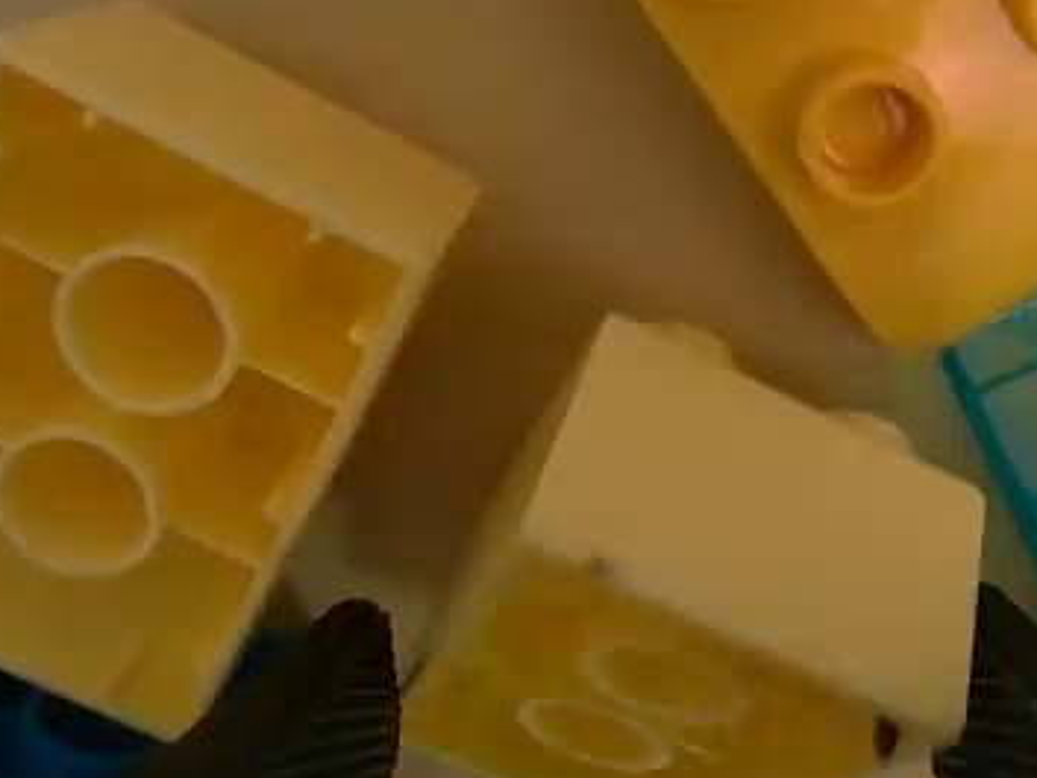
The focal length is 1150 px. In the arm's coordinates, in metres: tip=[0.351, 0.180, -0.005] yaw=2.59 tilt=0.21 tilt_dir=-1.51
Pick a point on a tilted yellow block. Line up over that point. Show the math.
Tilted yellow block: at (727, 526)
Spot straight below the gripper: (668, 655)
Offset right in the image ≈ 0.006 m
Offset up in the image ≈ 0.019 m
Image right, in the arm's axes = (cos(yaw), sin(yaw)) = (cos(2.59), sin(2.59)) = (-0.852, 0.524)
Image up, in the arm's axes = (-sin(yaw), cos(yaw)) = (-0.524, -0.852)
Move = offset right * image right + offset up * image up = 0.006 * (-0.852, 0.524) + 0.019 * (-0.524, -0.852) = (-0.015, -0.013) m
Goal = tip + move = (0.351, 0.180) + (-0.015, -0.013) = (0.336, 0.167) m
Distance to move = sqrt((-0.015)^2 + (-0.013)^2) = 0.01985 m
Already lined up (within 0.02 m)? 0.01985 < 0.02, so yes
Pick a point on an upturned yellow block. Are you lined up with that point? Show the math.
Upturned yellow block: at (124, 350)
Spot straight below the gripper: (668, 655)
Offset right in the image ≈ -0.039 m
Offset up in the image ≈ 0.028 m
Image right, in the arm's axes = (cos(yaw), sin(yaw)) = (cos(2.59), sin(2.59)) = (-0.852, 0.524)
Image up, in the arm's axes = (-sin(yaw), cos(yaw)) = (-0.524, -0.852)
Move = offset right * image right + offset up * image up = -0.039 * (-0.852, 0.524) + 0.028 * (-0.524, -0.852) = (0.019, -0.044) m
Goal = tip + move = (0.351, 0.180) + (0.019, -0.044) = (0.370, 0.136) m
Distance to move = sqrt(0.019^2 + (-0.044)^2) = 0.048 m
Lined up (within 0.02 m)? 0.048 >= 0.02, so no
